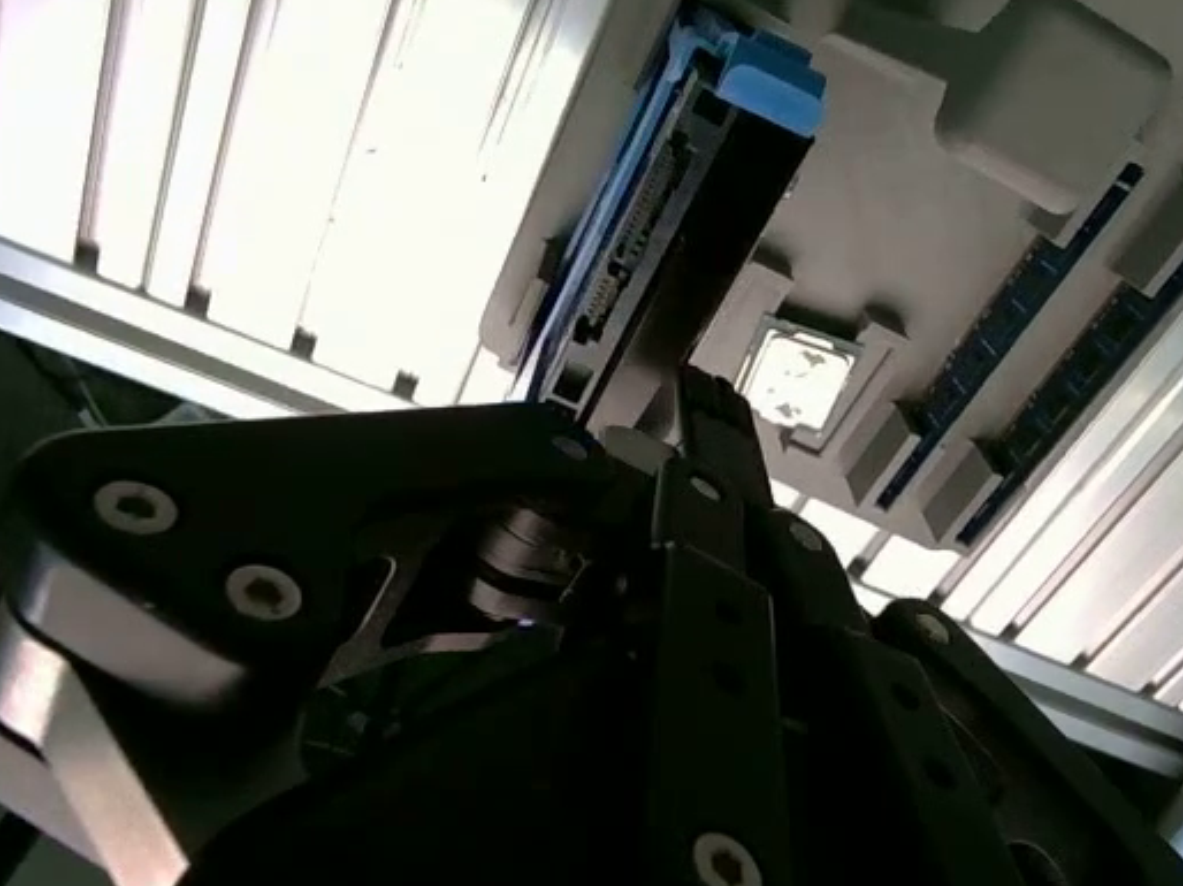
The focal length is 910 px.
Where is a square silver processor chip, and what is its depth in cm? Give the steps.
Position in the image: (795, 378)
Endpoints: (776, 421), (812, 331)
Size in the image = sqrt((812 - 776)^2 + (421 - 331)^2) = 97 px
Physical size: about 3.4 cm
Distance = focal length * physical size / size in the image = 910 * 3.4 / 97 = 31.9 cm
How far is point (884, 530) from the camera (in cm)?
37.8
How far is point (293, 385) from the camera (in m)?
0.35
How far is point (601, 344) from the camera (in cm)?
16.9
